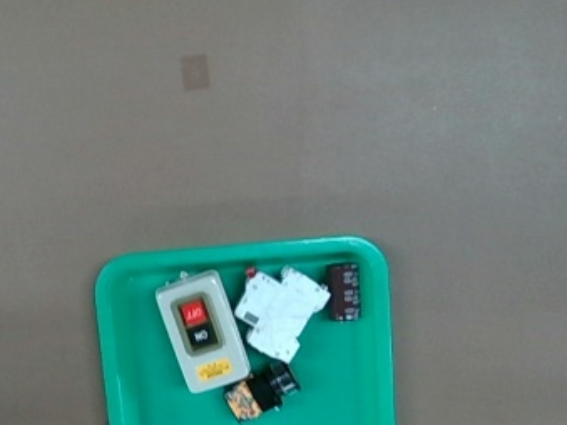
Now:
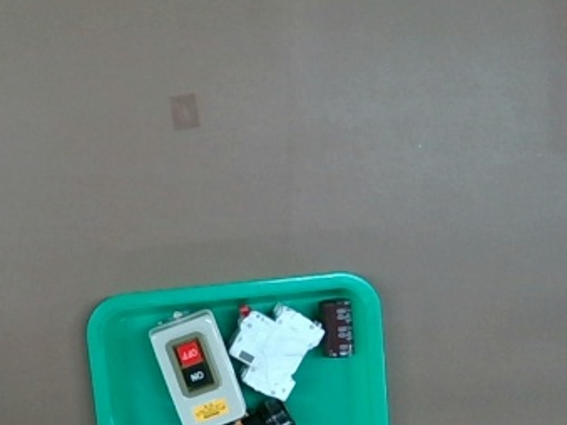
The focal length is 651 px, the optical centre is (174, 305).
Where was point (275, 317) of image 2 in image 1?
[281, 279]
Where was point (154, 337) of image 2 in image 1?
[160, 296]
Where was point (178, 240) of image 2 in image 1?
[186, 201]
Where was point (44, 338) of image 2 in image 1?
[54, 296]
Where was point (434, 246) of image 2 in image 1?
[446, 211]
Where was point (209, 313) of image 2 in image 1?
[215, 274]
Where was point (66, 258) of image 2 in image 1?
[76, 218]
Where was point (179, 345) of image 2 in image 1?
[184, 305]
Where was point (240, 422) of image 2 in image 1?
[244, 383]
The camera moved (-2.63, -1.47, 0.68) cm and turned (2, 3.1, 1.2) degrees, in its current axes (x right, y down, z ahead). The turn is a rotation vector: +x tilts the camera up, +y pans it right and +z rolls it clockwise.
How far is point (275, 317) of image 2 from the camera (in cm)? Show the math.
Match in image 1: (281, 279)
Lens distortion: small
With the camera's turn undone = (281, 279) rotated by (-2, -3.1, -1.2) degrees = (245, 300)
Parallax in x = 245 - 275 = -30 px
Pixels from centre = 245 - 174 = 71 px
Depth = (focal length · move right - pixels from centre · move ahead) / parallax = (651 · (-2.63) - 71 · 0.68) / (-30) = (-1712.13 - 48.28) / (-30) = -1760.41 / (-30) = 58.7 cm
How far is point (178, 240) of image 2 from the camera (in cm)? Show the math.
Match in image 1: (186, 201)
Lens distortion: small
With the camera's turn undone = (186, 201) rotated by (-2, -3.1, -1.2) degrees = (149, 224)
Parallax in x = 149 - 178 = -29 px
Pixels from centre = 149 - 174 = -25 px
Depth = (focal length · move right - pixels from centre · move ahead) / parallax = (651 · (-2.63) - (-25) · 0.68) / (-29) = (-1712.13 - (-17)) / (-29) = -1695.13 / (-29) = 58.5 cm
